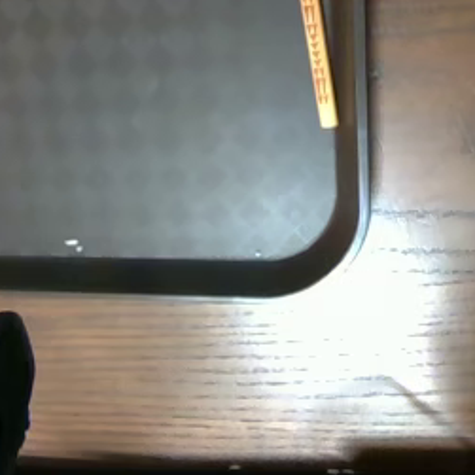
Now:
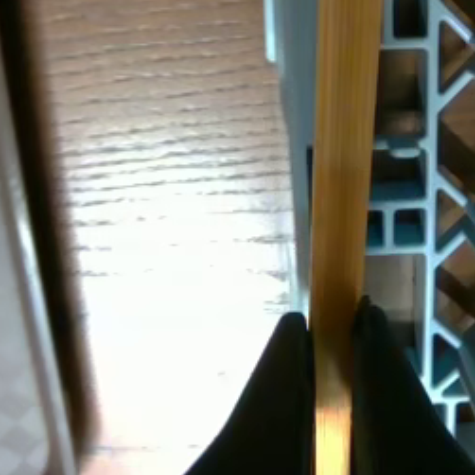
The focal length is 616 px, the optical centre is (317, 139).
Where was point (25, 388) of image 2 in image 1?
[322, 140]
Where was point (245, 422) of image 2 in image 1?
on the gripper
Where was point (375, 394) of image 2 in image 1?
on the gripper
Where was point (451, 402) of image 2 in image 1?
out of view
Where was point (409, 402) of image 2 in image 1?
on the gripper
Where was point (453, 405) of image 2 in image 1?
out of view
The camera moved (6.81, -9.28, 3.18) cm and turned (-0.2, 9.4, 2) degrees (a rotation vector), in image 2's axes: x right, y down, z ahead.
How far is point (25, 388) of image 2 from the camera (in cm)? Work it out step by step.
Same point in image 1: (322, 140)
Lens distortion: small
Without the rotation = (322, 140) rotated by (0.2, -9.4, -2) degrees = (220, 139)
Disparity in y = 139 - 388 = -249 px
Pixels from centre = 139 - 139 = 0 px
Depth = (focal length * move down - pixels from centre * move ahead) / disparity = (616 * (-9.28) - 0 * 3.18) / (-249) = (-5716.48 - 0) / (-249) = -5716.48 / (-249) = 23.0 cm
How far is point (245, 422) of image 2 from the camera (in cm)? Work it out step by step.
Same point in image 1: it moves with the camera, so can't triangulate
Depth by eye ≈ 6.2 cm
